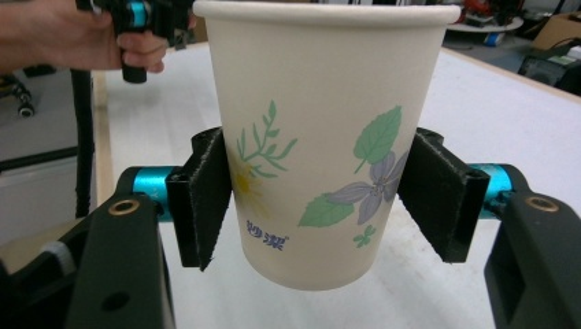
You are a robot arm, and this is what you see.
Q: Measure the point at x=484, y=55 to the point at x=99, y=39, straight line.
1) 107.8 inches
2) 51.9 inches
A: 1
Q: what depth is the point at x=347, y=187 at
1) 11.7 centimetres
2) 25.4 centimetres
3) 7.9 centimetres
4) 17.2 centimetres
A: 3
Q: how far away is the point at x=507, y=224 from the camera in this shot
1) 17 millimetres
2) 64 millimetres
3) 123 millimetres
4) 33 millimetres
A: 2
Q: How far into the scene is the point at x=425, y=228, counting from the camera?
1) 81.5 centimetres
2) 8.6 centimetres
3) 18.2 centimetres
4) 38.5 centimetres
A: 2
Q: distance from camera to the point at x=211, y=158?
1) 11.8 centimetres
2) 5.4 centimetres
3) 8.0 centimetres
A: 3
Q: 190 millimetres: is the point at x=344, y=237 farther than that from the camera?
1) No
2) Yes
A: 1
